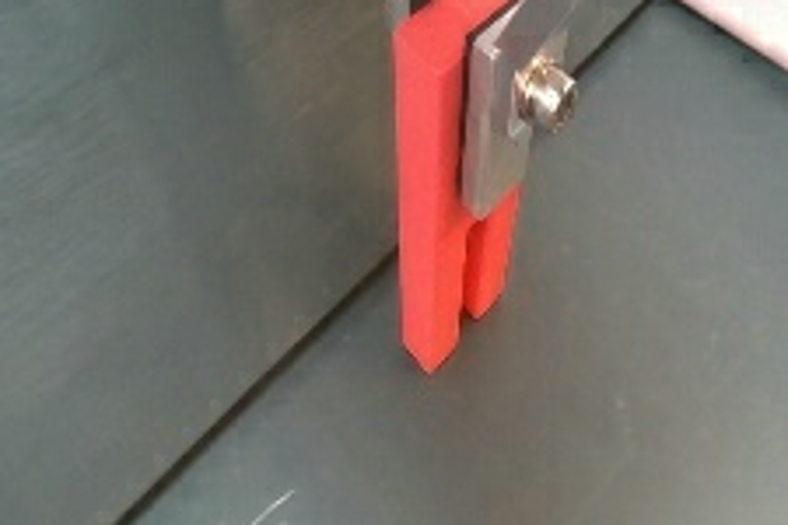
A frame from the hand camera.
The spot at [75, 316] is 42 mm above the table.
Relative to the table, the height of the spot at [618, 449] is 0 mm.
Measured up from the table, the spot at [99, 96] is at 71 mm.
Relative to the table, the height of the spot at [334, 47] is 53 mm.
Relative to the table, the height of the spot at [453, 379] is 0 mm.
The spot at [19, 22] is 87 mm above the table.
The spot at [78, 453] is 23 mm above the table.
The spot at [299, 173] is 36 mm above the table.
